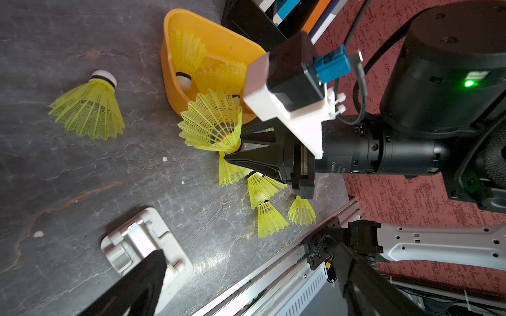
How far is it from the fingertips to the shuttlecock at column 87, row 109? 0.265 m
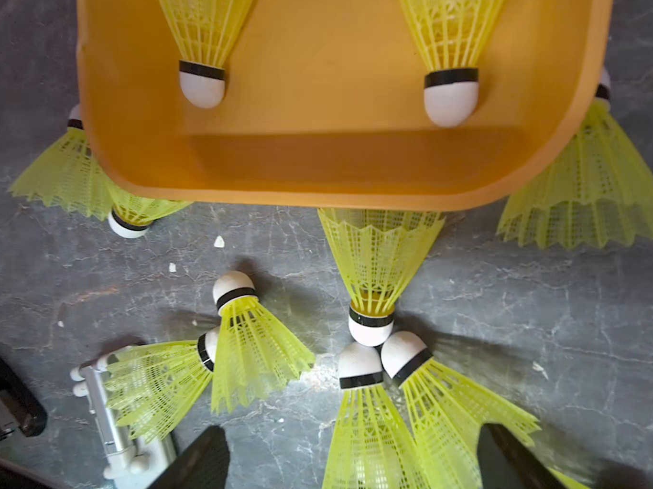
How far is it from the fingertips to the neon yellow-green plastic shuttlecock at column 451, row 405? 0.082 m
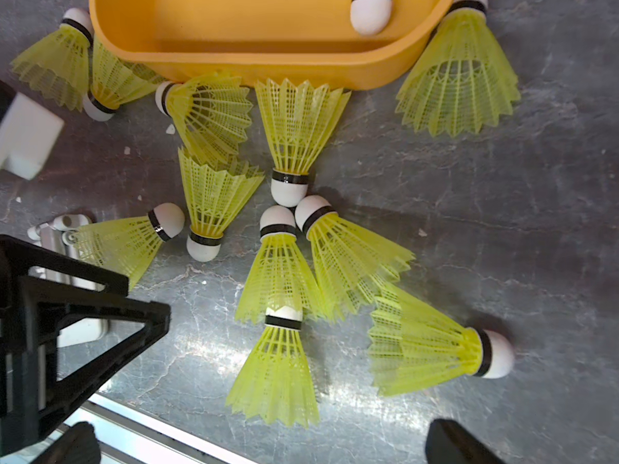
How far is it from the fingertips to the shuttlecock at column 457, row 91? 0.207 m
